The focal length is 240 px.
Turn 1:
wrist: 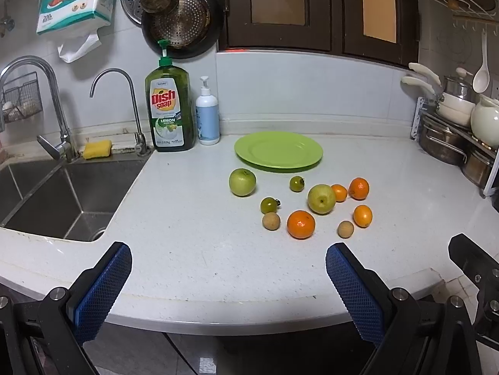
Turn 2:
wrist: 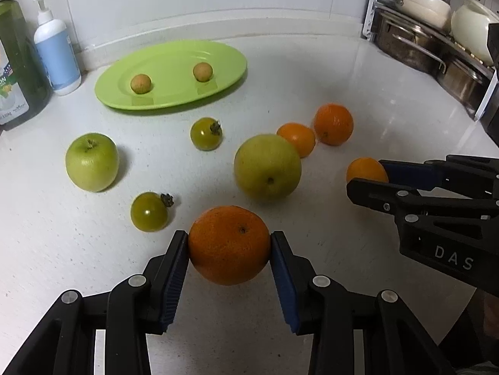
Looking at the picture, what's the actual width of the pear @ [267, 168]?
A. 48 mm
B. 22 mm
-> A
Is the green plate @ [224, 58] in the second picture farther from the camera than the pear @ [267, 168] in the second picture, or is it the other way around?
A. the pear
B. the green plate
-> B
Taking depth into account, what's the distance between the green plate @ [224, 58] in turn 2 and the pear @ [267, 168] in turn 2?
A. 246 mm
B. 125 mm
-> A
